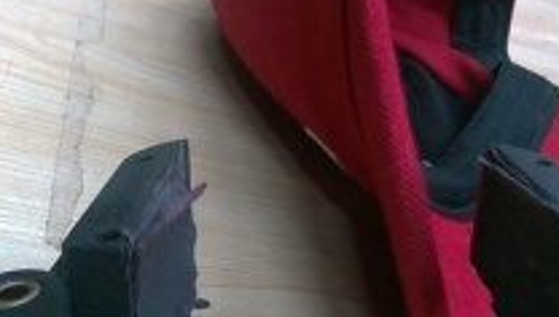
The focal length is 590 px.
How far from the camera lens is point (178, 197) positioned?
0.090 meters

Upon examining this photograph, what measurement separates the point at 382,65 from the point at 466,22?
0.195m

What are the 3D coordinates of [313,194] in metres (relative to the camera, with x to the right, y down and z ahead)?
(0.013, 0.014, 0.217)

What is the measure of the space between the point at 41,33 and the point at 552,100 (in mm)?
210

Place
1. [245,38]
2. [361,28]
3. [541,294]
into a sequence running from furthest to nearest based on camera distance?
[245,38] → [361,28] → [541,294]

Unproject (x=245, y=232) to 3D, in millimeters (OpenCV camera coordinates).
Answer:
(-11, 25, 194)

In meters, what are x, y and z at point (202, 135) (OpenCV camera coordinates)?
(-0.028, -0.008, 0.217)

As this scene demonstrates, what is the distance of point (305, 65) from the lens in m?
0.179

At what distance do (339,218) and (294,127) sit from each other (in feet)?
0.150

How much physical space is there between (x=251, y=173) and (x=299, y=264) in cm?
4.0

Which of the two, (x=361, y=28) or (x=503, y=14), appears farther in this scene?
(x=503, y=14)

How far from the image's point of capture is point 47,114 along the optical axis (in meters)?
0.196

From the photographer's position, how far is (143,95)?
22.0 cm

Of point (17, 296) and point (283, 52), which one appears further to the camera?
point (283, 52)

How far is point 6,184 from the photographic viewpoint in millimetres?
172

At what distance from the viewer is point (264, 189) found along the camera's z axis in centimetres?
21.0

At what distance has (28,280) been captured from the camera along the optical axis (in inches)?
2.69

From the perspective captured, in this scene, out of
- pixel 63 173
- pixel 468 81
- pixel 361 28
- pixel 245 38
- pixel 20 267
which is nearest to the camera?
pixel 361 28

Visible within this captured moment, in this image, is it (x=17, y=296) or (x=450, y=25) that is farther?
(x=450, y=25)

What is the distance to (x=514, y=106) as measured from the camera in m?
0.243

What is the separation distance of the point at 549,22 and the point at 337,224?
307 millimetres

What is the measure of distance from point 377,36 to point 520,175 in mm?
54

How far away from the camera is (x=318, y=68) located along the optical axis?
17.1cm
